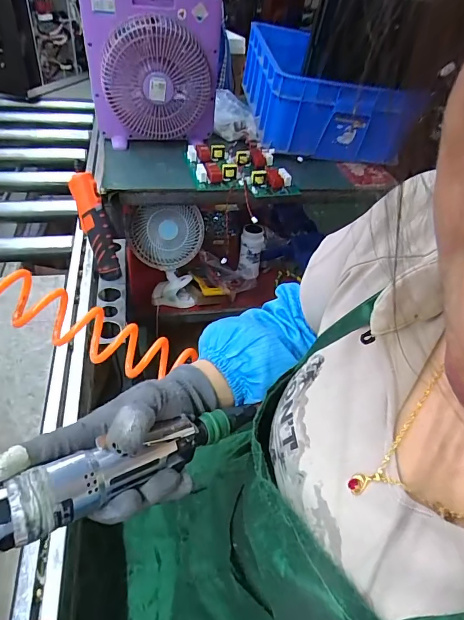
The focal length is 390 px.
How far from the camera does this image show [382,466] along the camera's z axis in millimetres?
222

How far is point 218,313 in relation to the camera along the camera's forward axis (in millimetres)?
1235

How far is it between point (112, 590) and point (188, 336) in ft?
2.52

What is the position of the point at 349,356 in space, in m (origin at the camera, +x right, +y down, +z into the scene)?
(0.081, 0.032, 0.267)

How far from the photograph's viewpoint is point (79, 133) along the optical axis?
3.865ft

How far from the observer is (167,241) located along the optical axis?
1.07 m

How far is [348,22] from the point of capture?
2.926 feet

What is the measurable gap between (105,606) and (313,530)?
431mm

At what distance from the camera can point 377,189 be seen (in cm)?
103.0

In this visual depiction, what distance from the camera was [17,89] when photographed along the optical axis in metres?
1.26

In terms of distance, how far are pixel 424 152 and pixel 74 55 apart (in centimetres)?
123.3

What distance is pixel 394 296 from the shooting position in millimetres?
216

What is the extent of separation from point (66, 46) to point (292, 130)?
916 mm

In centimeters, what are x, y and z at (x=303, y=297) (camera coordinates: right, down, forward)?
(7.4, -1.2, 40.2)

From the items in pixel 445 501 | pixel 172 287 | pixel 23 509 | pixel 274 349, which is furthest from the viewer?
pixel 172 287

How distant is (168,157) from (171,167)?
5.3 centimetres

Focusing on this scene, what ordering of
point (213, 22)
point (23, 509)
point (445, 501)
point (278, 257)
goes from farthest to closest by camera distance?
point (278, 257) → point (213, 22) → point (23, 509) → point (445, 501)

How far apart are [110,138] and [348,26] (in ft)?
2.07

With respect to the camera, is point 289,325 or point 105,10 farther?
point 105,10

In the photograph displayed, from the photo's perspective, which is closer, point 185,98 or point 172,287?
point 185,98

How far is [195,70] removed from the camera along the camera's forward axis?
956 mm

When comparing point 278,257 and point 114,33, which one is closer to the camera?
point 114,33

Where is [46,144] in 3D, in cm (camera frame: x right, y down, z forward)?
(-52.2, -46.5, 109.2)
